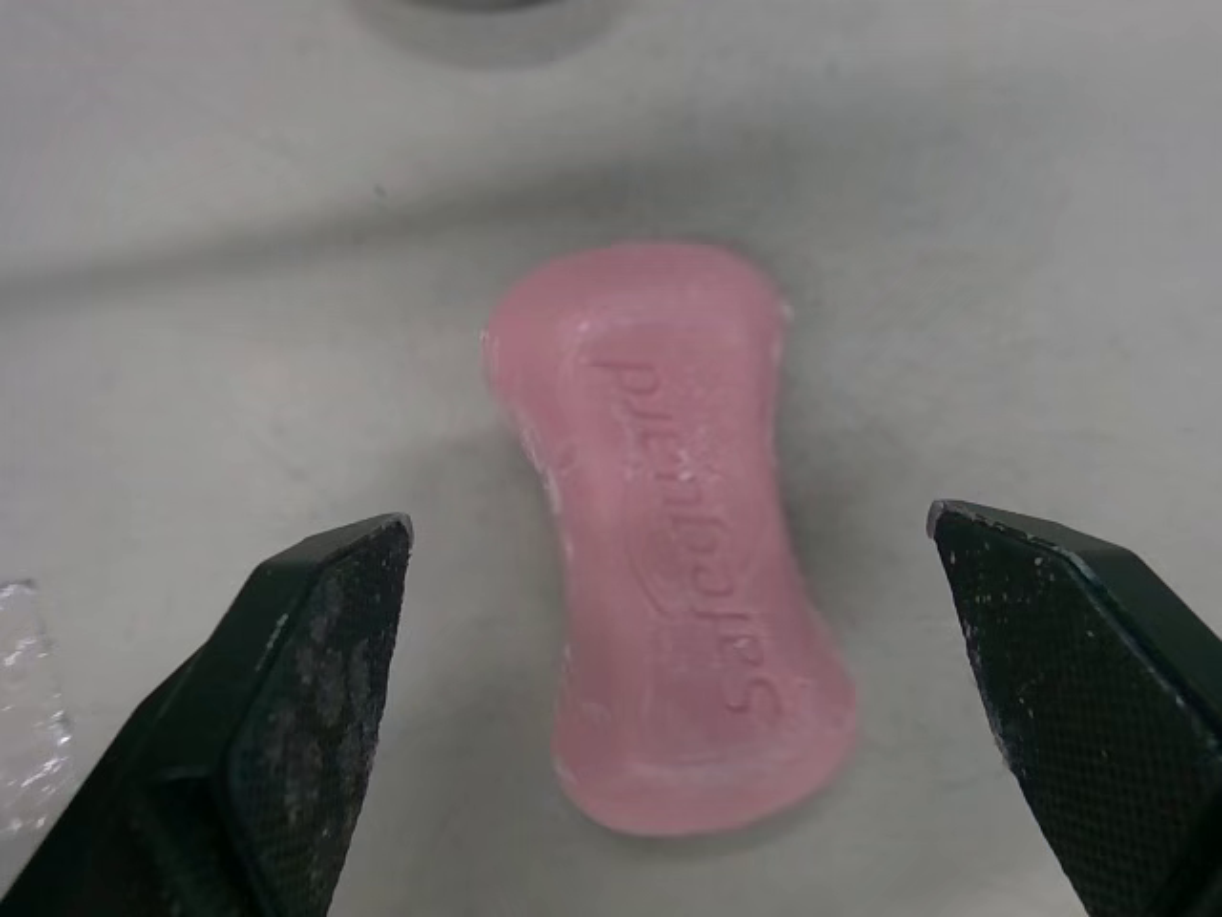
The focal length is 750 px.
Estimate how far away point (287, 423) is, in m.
0.116
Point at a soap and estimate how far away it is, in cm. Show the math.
Position in the image: (669, 554)
Edge pixels: (620, 244), (722, 829)
Size in the image = √((722 - 620)² + (829 - 244)²) = 594 px
Real size ≈ 8.3 cm
Depth = focal length · real size / size in the image = 750 · 8.3 / 594 = 10.5 cm
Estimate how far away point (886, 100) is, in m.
0.134
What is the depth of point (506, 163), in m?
0.125
